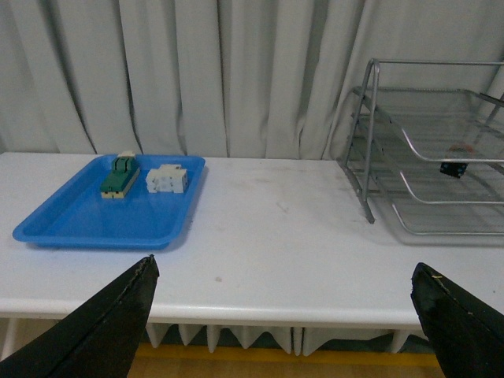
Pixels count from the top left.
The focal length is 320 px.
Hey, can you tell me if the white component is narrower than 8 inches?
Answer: yes
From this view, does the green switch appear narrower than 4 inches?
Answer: yes
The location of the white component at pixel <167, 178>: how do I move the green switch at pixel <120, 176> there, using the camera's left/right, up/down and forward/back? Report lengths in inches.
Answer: right 4.0 inches, down 0.2 inches, back 0.7 inches
